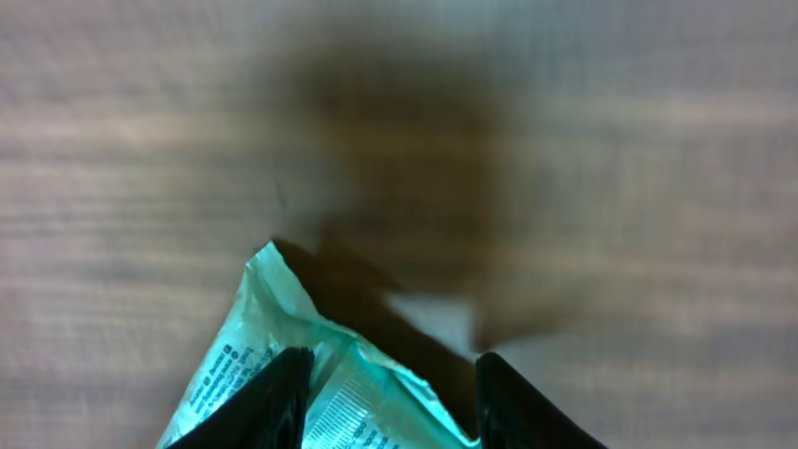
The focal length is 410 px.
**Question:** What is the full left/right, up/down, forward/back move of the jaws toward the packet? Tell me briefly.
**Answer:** Estimate: 0.005 m left, 0.010 m down and 0.002 m back.

